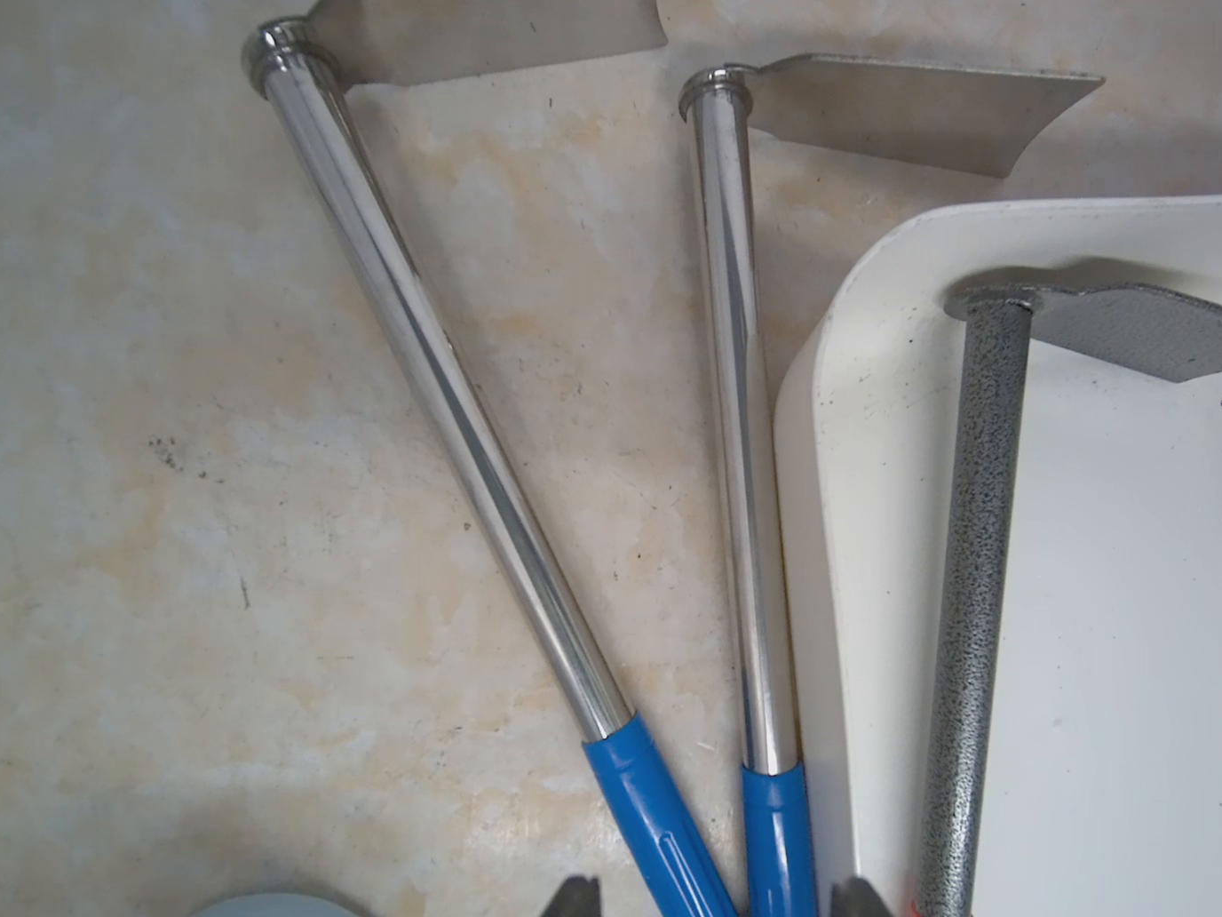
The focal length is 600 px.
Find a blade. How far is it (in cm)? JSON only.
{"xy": [408, 39], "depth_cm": 19.8}
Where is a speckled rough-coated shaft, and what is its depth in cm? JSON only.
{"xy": [1001, 316], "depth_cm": 20.3}
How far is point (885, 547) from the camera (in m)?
0.254
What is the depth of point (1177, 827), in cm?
27.9
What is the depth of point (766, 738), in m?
0.231
